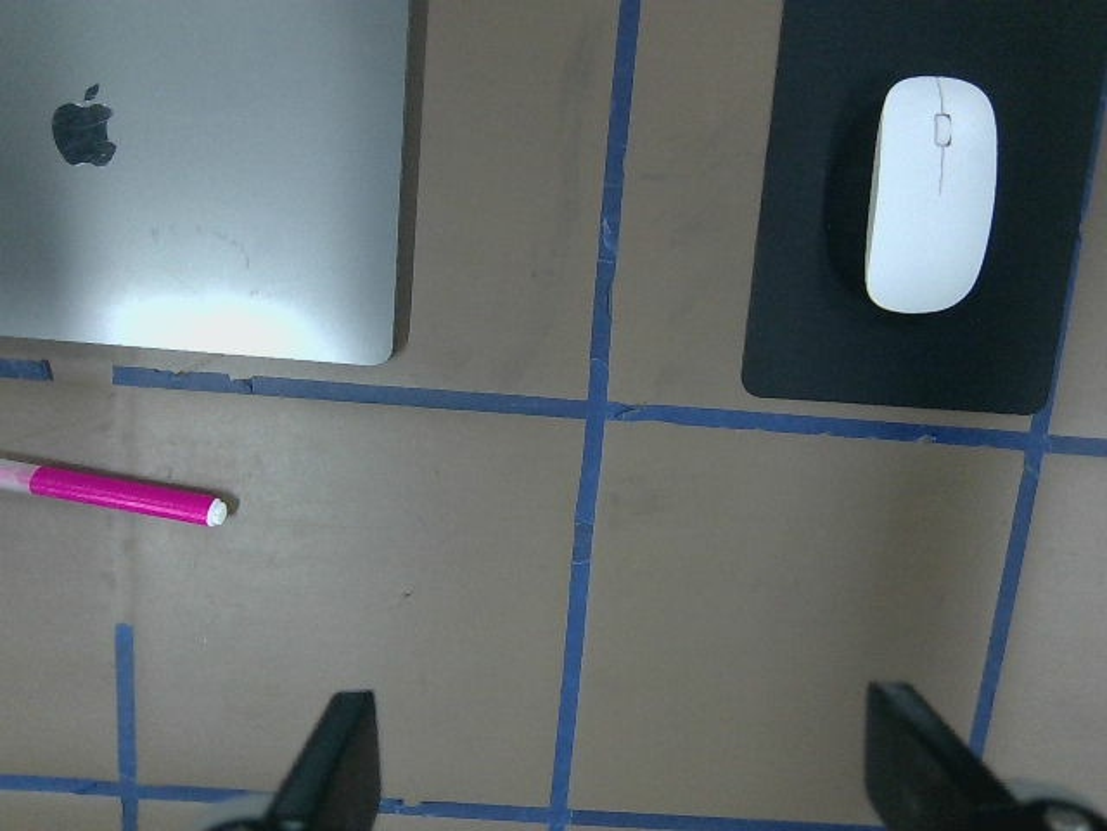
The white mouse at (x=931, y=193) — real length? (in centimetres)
Roughly 11.3 centimetres at its longest.
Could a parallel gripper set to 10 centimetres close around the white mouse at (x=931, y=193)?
Yes.
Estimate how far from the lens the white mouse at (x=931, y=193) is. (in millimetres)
Maybe 381 millimetres.
